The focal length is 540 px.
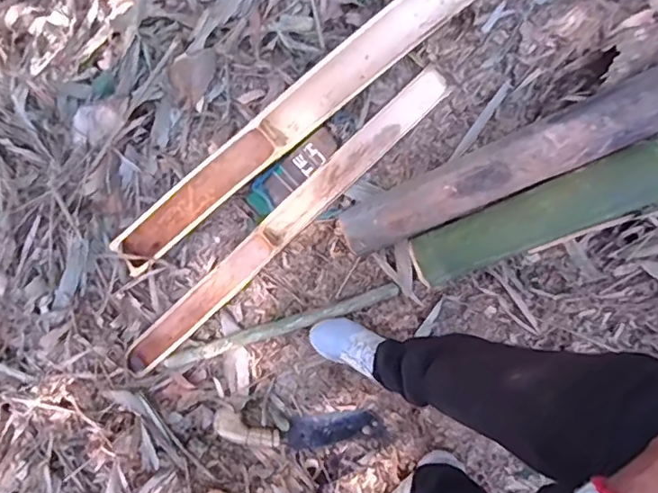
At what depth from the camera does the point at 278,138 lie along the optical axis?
4.184 feet

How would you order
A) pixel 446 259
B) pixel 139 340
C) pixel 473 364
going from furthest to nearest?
pixel 139 340 → pixel 446 259 → pixel 473 364

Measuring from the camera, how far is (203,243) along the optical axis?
4.304 feet

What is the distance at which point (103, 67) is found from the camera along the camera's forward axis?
4.636 ft

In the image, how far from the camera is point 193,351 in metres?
1.287

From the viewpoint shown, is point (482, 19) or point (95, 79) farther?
point (95, 79)

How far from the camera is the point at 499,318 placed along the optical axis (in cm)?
122.5

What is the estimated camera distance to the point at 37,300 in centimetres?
126.4

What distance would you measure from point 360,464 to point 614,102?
2.834ft

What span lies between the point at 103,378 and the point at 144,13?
3.136 feet

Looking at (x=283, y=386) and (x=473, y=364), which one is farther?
(x=283, y=386)

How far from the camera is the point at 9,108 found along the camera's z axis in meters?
1.358

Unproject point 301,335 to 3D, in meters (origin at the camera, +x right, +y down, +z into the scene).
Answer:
(-0.070, 0.208, 1.272)

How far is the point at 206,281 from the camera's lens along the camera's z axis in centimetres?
127.1

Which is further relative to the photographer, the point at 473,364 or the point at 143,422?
the point at 143,422

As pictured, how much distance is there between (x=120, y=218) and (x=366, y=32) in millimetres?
750

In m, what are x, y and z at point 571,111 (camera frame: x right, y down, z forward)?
(0.435, -0.247, 1.086)

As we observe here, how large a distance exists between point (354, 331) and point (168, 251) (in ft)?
1.616

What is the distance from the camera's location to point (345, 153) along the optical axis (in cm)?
126.6

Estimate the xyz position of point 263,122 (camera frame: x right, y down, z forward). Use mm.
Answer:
(-158, -288, 1269)

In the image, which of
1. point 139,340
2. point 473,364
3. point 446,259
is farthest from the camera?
point 139,340

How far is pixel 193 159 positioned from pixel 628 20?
93.3cm

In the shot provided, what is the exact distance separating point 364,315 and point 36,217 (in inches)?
34.16
